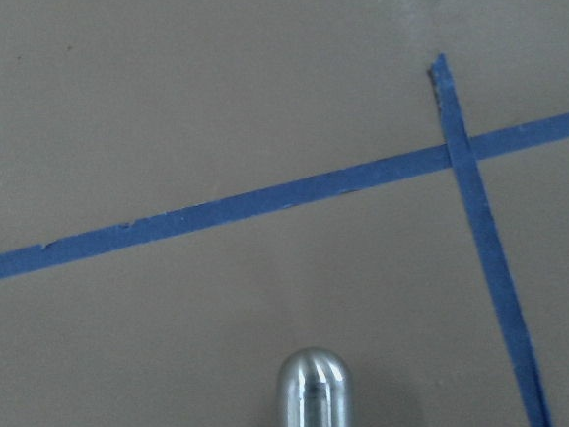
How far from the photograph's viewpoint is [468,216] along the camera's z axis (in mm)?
181

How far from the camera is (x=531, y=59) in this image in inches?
7.47

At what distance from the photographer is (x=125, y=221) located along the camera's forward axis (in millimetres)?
180

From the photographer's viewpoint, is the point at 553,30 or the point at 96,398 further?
the point at 553,30

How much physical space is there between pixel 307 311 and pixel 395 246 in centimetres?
4.3

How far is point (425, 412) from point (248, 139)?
125 mm

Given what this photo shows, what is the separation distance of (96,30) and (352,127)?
11.4 centimetres

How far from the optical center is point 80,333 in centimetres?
17.4

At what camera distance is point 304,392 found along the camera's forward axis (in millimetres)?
151

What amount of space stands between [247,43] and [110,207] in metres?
0.087

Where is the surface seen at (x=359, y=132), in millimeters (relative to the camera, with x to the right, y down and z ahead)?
(30, -33, 185)

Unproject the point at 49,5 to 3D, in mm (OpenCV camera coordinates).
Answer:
(-99, -88, 193)

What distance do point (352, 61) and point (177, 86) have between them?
7.3 cm

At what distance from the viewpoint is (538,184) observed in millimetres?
182

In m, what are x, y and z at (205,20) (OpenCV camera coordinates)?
(-0.033, -0.081, 0.192)

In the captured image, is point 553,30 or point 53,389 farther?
point 553,30

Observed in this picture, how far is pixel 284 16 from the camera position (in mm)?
193

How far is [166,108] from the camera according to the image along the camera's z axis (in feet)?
0.613

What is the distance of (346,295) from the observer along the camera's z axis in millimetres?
176

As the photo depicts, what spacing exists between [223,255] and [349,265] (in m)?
0.049
